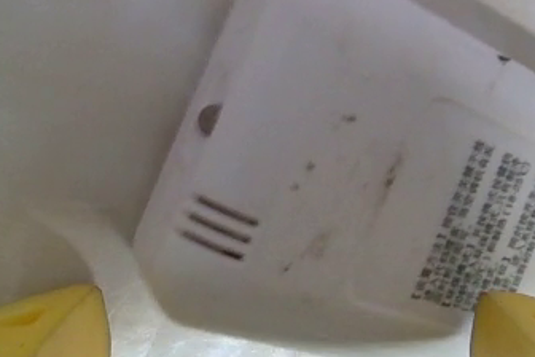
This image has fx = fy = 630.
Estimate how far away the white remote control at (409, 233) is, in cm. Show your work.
Physical span ≈ 4.9 cm
Edges: (358, 351), (491, 47)
Apparent span = √((491 - 358)² + (351 - 47)²) = 332 px
Distance from the camera = focal length · physical span / apparent span = 630 · 4.9 / 332 = 9.3 cm
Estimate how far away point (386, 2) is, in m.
0.087
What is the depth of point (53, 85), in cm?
8.7
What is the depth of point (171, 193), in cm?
8.6
